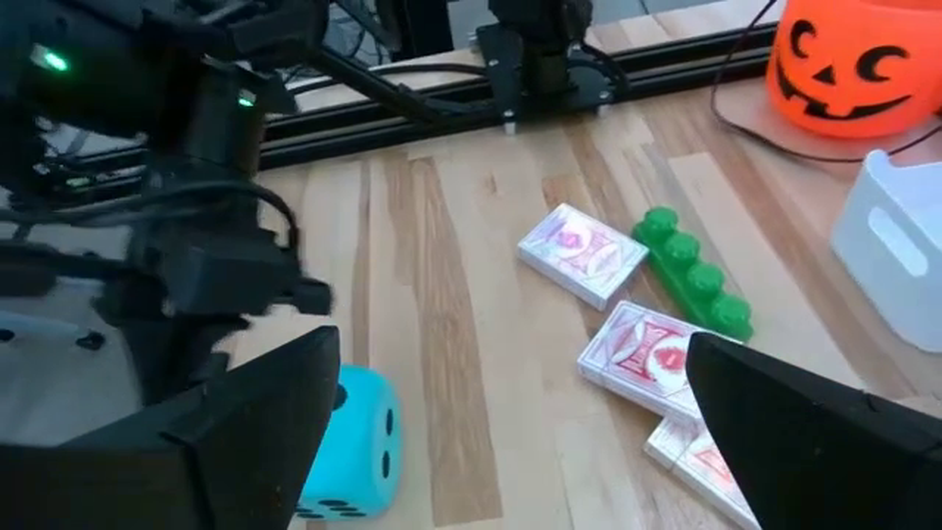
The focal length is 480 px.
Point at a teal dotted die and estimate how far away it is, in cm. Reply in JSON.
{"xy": [348, 492], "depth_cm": 27.2}
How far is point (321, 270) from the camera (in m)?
0.458
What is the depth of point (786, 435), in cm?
7.8
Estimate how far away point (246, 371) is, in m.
0.080
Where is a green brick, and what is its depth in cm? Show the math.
Position in the image: (714, 309)
Opposite edges: (671, 296), (712, 264)
Apparent size = √((712 - 671)² + (296 - 264)²) = 52 px
Real size ≈ 3.9 cm
Depth = focal length · real size / apparent size = 480 · 3.9 / 52 = 36.0 cm
